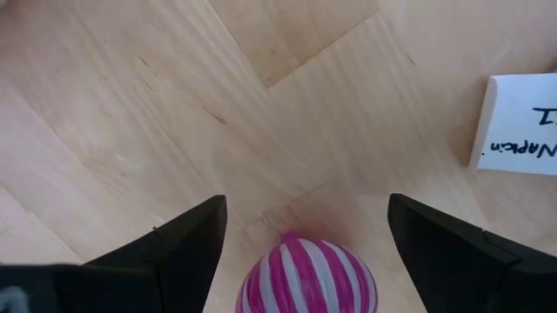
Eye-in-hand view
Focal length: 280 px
TCP to the white paper label, side/vertical/depth components?
Shift 76 mm to the right, 33 mm up and 2 mm forward.
